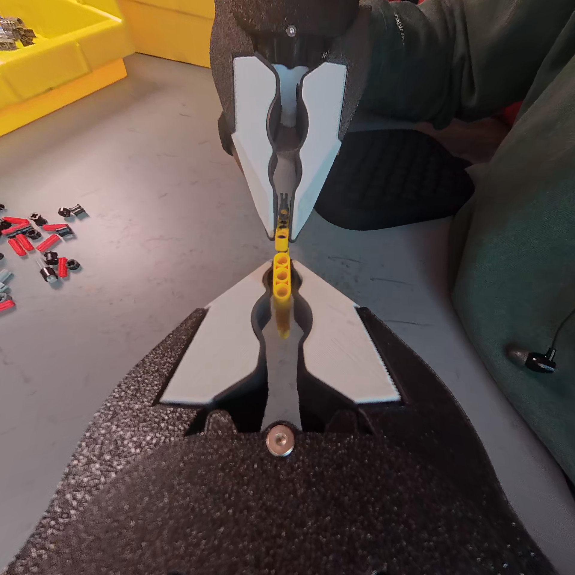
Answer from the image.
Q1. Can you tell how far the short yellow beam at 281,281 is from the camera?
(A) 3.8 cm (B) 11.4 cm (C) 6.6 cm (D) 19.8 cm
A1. B

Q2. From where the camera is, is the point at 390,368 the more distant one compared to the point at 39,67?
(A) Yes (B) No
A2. B

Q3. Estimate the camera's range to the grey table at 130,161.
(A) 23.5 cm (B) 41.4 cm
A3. A

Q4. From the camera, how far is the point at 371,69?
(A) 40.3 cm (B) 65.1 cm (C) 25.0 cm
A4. C

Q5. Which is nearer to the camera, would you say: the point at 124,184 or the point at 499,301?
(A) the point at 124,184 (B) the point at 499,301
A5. B

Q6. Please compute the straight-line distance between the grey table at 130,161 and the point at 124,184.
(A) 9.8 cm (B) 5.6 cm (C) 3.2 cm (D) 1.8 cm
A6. C

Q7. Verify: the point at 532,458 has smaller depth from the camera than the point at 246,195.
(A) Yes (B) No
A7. A

